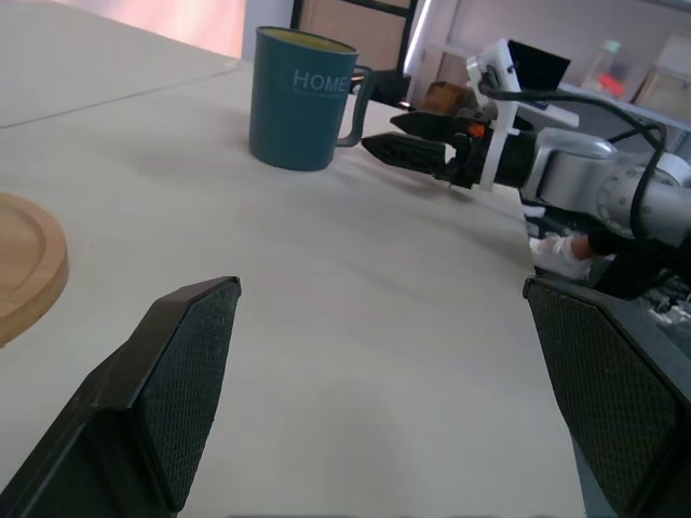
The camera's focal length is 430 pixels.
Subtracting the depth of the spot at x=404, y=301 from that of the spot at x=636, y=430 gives -17.8 cm.
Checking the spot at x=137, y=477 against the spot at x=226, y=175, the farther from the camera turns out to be the spot at x=226, y=175.
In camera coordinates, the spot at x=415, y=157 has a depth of 36.7 cm.
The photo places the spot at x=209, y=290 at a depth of 8.7 cm.
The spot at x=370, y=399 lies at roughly 17.9 cm from the camera.
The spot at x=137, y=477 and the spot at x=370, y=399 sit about 12.7 cm from each other.
